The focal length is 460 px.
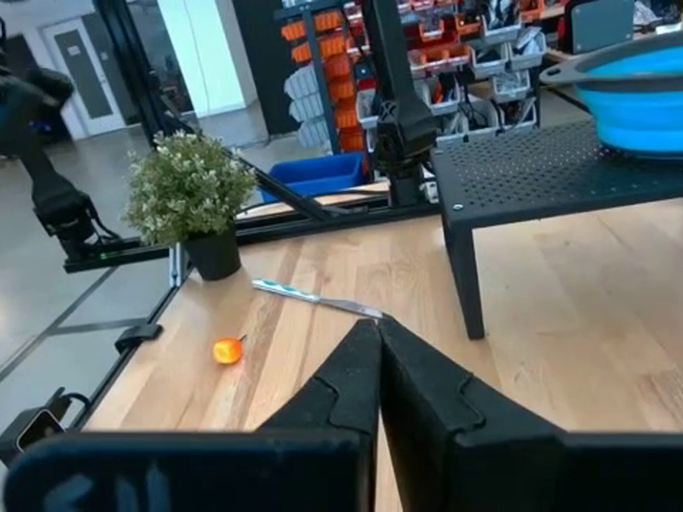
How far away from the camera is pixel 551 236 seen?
60.0 centimetres

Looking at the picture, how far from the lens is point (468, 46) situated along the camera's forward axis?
6.737ft

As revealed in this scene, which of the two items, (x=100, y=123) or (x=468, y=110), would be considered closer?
(x=468, y=110)

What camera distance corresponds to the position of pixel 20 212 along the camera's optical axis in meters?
4.484

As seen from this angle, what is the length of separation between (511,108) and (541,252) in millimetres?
1849

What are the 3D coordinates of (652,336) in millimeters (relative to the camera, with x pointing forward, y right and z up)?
(417, 279, -72)

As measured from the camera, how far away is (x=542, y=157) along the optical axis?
1.573ft

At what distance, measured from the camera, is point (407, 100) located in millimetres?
665

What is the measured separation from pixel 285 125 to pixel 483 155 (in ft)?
13.353

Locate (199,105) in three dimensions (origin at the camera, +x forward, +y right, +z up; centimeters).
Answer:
(476.6, -148.4, 156.8)

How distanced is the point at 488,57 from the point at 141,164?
1.894m

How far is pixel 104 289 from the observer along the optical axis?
2661mm

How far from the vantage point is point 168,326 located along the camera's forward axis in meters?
0.602

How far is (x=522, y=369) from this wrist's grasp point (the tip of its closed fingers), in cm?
35.2

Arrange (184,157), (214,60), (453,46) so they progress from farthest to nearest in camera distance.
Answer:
1. (214,60)
2. (453,46)
3. (184,157)

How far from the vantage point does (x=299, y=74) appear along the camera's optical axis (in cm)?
261.4

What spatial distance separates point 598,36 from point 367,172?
119.3 cm

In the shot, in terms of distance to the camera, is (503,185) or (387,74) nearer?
(503,185)

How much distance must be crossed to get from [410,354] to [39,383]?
2369mm

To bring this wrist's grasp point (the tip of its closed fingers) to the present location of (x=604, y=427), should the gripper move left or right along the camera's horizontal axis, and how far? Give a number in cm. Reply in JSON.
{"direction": "right", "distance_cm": 19.0}

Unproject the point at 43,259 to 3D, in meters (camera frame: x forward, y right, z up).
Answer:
(3.286, -2.187, -0.026)

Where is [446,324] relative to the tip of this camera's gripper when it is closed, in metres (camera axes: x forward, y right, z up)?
(0.381, 0.103, -0.054)

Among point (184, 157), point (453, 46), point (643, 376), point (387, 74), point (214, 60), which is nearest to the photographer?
point (643, 376)

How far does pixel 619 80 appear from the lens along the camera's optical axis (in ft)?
1.241

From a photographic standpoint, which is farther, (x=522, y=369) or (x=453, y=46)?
(x=453, y=46)

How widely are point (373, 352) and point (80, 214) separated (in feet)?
2.827

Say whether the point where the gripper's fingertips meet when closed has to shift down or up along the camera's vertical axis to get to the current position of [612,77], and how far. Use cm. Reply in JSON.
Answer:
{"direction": "up", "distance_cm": 16.7}
